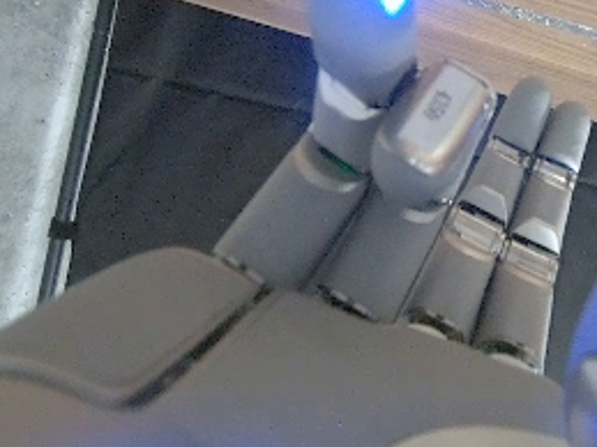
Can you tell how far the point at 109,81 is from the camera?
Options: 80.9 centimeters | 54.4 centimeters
80.9 centimeters

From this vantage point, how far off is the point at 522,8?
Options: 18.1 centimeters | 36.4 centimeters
36.4 centimeters

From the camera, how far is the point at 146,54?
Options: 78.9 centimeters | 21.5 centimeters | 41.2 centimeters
78.9 centimeters

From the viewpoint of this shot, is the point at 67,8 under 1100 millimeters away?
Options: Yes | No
Yes

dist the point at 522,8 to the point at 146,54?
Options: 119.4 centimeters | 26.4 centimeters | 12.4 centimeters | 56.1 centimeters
56.1 centimeters

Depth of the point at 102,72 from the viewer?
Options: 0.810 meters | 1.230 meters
0.810 meters

